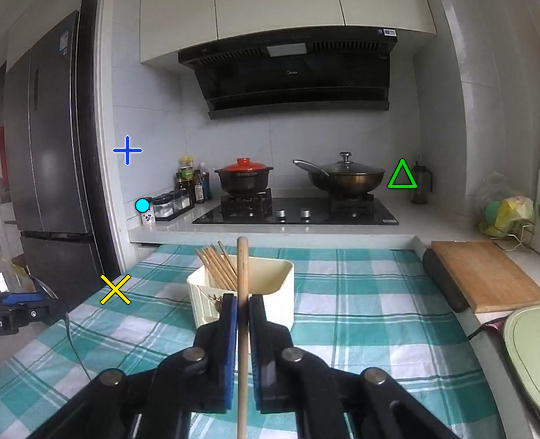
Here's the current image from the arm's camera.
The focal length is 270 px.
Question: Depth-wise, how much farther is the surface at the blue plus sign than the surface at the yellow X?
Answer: approx. 12.9in

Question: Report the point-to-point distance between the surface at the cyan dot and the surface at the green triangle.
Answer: approx. 48.1in

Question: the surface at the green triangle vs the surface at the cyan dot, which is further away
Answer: the surface at the green triangle

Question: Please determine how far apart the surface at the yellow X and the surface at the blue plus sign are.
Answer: approx. 23.4in

